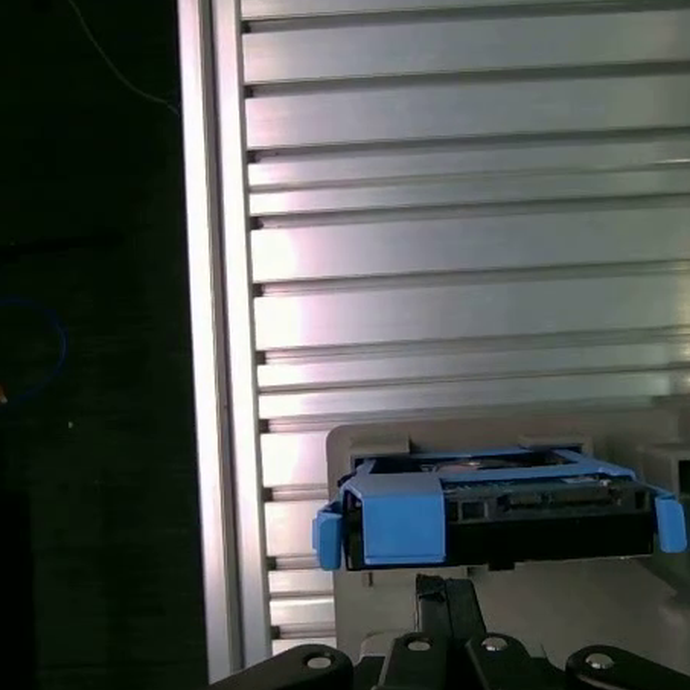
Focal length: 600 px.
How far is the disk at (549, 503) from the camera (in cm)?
19.1
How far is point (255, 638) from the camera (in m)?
0.346
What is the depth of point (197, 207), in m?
0.353
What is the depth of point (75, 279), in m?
1.172
